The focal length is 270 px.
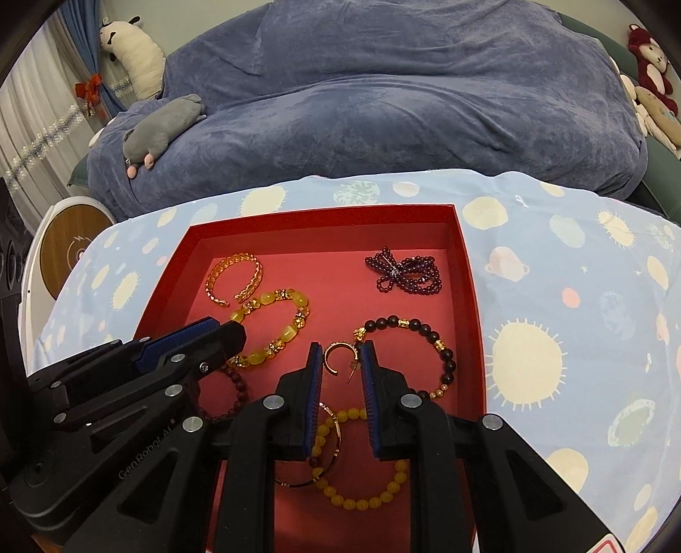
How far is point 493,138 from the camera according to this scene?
550mm

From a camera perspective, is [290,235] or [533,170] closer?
[290,235]

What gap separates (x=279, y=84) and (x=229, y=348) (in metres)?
1.147

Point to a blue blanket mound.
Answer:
[362, 104]

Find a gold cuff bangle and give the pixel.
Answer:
[233, 276]

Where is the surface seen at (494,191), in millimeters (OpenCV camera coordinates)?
(166, -94, 243)

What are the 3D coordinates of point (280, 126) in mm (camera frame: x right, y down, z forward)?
(-171, -429, 660)

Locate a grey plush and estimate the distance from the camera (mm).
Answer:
(162, 130), 766 mm

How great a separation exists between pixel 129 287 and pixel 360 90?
77.0 cm

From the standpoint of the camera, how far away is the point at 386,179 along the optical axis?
29.2 cm

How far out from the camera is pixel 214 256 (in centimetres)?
26.1

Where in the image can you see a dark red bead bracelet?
(240, 392)

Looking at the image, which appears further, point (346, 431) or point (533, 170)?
point (533, 170)

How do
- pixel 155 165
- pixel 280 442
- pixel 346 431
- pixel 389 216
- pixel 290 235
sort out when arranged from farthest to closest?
1. pixel 155 165
2. pixel 290 235
3. pixel 389 216
4. pixel 346 431
5. pixel 280 442

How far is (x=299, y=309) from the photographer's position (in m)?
0.200

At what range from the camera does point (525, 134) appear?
1.675 feet

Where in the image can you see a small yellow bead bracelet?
[362,470]

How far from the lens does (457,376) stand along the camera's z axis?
5.94 inches

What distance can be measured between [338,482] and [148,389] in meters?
0.120

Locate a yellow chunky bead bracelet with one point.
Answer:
(272,328)

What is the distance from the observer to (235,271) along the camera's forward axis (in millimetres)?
246

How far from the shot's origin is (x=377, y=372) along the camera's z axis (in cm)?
9.5

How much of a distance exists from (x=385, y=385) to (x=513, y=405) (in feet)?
0.368
